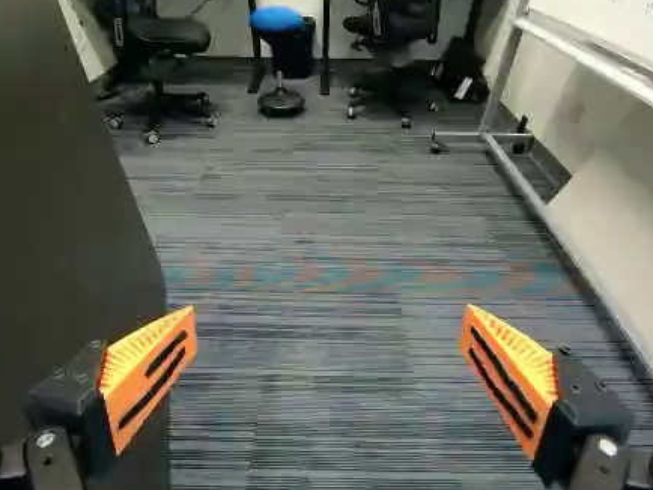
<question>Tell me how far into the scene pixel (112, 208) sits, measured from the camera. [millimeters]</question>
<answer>835 millimeters.</answer>
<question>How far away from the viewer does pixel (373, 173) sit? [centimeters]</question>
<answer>188.3 centimeters.</answer>
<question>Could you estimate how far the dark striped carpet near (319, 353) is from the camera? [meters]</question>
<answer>1.131 meters.</answer>
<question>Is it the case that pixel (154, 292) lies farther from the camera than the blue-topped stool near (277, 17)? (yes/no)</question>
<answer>No.</answer>
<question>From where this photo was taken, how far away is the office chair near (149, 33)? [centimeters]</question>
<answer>182.5 centimeters.</answer>
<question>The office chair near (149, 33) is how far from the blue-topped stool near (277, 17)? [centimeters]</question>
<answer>69.4 centimeters.</answer>
